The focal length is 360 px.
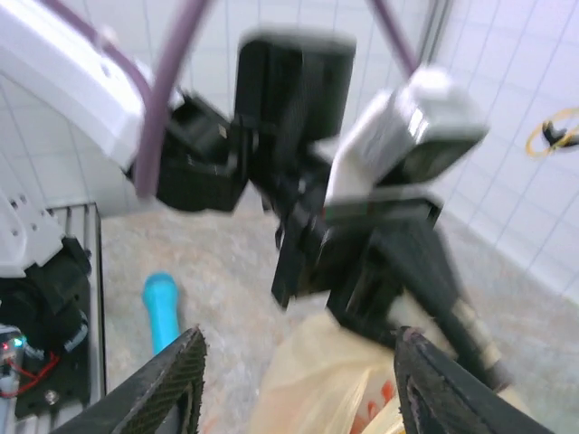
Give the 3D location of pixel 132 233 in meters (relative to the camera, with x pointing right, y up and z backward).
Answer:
(-0.289, -0.029, -0.636)

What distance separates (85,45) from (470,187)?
0.767 meters

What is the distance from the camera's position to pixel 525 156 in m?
0.664

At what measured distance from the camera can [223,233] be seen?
0.663 meters

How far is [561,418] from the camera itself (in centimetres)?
43.6

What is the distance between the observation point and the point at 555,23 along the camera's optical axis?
0.584 meters

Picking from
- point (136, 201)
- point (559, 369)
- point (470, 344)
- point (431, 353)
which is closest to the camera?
point (431, 353)

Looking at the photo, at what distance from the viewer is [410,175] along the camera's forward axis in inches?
6.50

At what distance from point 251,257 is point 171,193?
38.2cm

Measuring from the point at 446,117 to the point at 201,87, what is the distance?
0.605m

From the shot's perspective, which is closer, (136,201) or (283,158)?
(283,158)

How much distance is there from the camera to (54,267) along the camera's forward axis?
1.207 feet

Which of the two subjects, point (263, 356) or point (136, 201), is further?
point (136, 201)

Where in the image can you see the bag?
(317, 381)

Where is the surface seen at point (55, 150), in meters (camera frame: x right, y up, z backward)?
(-0.414, 0.117, -0.611)

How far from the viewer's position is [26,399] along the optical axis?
0.381m

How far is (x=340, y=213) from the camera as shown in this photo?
0.172 metres

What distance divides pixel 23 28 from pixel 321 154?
201 millimetres
